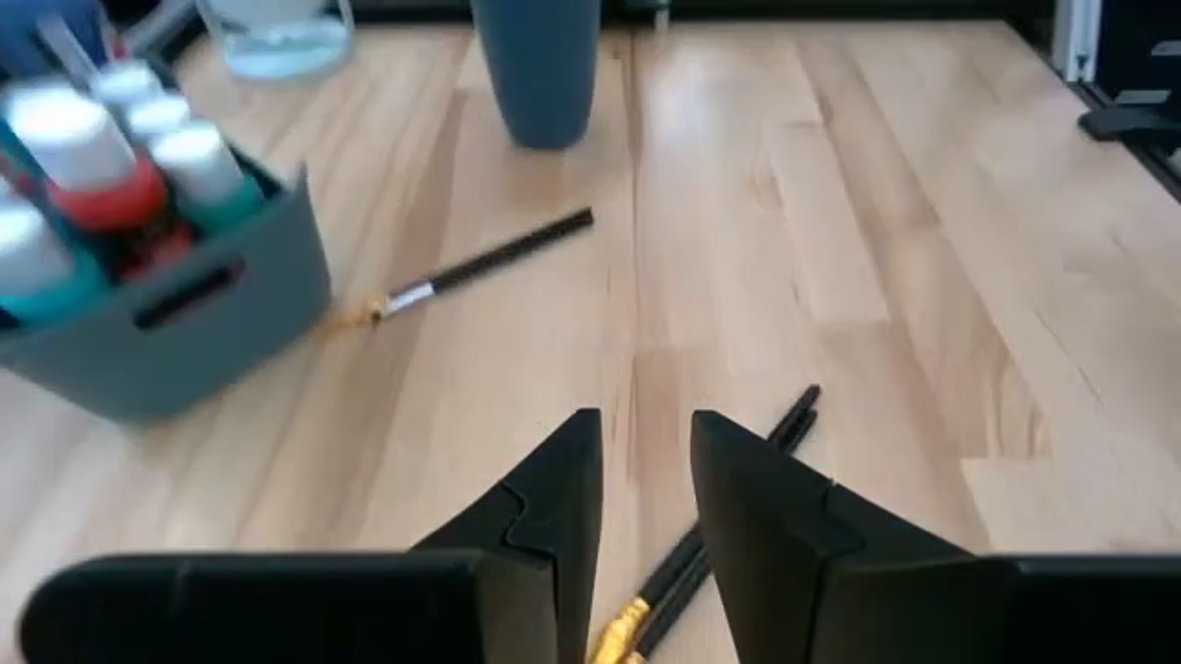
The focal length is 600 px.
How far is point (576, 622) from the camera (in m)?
0.076
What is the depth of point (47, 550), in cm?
24.1
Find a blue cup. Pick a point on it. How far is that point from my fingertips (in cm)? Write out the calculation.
Where the fingertips would meet: pixel (650, 441), depth: about 11.0 cm
Blue cup: pixel (539, 34), depth: about 34.1 cm
Ahead = object depth - fingertip depth = 34.1 - 11.0 = 23.1 cm
Right of the fingertips: about -4.2 cm
Down from the fingertips: about -19.3 cm
Straight-line distance = sqrt(ahead^2 + right^2 + down^2) = sqrt(23.1^2 + (-4.2)^2 + (-19.3)^2) = 30.4 cm
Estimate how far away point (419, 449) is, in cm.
26.8
